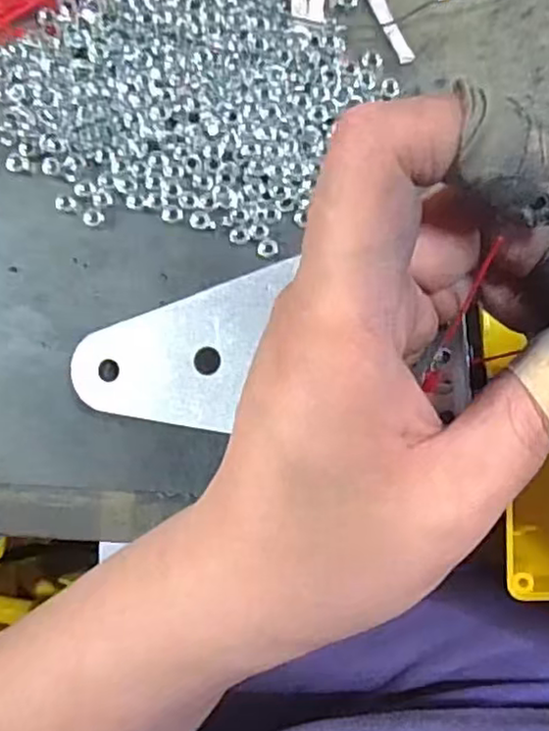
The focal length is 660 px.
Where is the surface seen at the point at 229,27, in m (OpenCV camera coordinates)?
(-0.015, -0.120, 0.248)

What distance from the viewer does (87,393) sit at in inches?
9.62

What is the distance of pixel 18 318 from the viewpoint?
0.261 meters

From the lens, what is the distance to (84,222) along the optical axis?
25.8 centimetres

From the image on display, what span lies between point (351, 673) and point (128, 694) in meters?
0.125

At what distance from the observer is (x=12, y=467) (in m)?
0.259

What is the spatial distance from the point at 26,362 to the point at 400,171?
182 millimetres

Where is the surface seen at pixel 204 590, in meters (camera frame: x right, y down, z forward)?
(-0.017, 0.055, 0.162)

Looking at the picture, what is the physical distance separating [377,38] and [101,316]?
0.142m

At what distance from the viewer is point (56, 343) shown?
0.259 metres

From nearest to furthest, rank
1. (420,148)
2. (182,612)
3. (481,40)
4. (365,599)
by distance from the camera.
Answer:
(420,148) → (365,599) → (182,612) → (481,40)

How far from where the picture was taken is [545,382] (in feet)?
0.462

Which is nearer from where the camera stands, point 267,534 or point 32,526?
point 267,534

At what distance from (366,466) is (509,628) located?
173 millimetres

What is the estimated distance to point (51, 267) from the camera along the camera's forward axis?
259mm

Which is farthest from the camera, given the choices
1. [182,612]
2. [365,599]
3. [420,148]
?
[182,612]

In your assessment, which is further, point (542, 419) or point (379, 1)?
point (379, 1)

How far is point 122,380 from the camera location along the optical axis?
24.2cm

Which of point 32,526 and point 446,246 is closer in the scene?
point 446,246

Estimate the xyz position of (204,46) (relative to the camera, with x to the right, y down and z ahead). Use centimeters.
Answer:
(-2.4, -11.3, 24.9)

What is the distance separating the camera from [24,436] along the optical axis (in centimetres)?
25.9

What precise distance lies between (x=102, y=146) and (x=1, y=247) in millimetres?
53

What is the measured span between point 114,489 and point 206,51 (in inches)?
6.37
